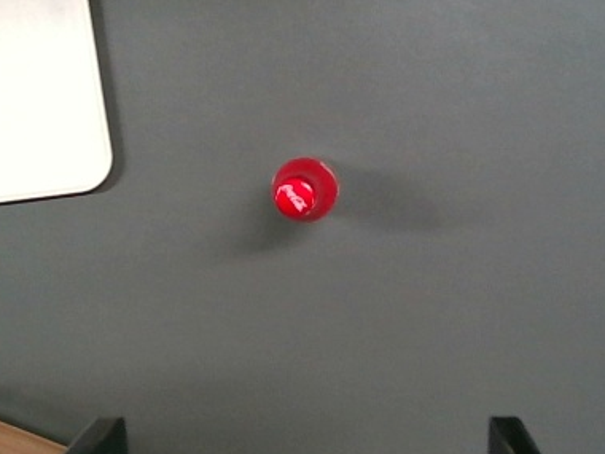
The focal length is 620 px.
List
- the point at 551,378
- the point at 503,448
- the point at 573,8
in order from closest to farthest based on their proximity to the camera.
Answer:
1. the point at 503,448
2. the point at 573,8
3. the point at 551,378

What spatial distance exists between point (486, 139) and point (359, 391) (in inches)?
11.08

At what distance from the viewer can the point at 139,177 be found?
24.19 inches

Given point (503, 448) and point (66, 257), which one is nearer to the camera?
point (503, 448)

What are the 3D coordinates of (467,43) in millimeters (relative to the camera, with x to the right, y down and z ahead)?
(158, -176, 577)

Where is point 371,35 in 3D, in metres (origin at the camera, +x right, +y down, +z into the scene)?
(0.067, -0.184, 0.584)

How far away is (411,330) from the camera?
2.006 ft

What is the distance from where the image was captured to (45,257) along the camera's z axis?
63.1cm

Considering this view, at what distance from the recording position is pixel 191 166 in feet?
2.000

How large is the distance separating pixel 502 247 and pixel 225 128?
296 mm

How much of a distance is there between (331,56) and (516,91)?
18.2 cm

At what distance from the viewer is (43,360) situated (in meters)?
0.643

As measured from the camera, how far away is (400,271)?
60.6 centimetres

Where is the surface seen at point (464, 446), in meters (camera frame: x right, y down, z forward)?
(0.166, 0.225, 0.620)

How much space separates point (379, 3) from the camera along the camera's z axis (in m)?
0.579

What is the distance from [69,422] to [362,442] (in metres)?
0.302

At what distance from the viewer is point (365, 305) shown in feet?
2.008

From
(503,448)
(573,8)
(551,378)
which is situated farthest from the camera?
(551,378)

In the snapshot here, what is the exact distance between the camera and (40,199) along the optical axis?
62.5cm

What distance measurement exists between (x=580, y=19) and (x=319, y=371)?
429mm

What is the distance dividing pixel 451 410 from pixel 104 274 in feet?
1.234

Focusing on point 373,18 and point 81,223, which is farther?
point 81,223

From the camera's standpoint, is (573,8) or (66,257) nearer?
(573,8)
